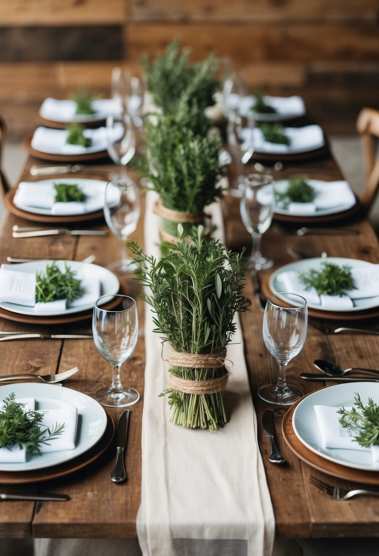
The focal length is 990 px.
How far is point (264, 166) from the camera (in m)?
2.991
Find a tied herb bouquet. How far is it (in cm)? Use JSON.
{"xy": [195, 322], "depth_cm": 171.4}
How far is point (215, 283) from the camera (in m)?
1.724
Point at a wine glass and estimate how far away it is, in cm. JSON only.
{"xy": [115, 345], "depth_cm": 178.1}
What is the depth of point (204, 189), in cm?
220.2
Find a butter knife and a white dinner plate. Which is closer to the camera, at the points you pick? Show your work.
Butter knife: at (120, 448), depth ≈ 169.1 cm
White dinner plate: at (83, 184), depth ≈ 268.6 cm
Depths: 169.1 < 268.6
Answer: butter knife
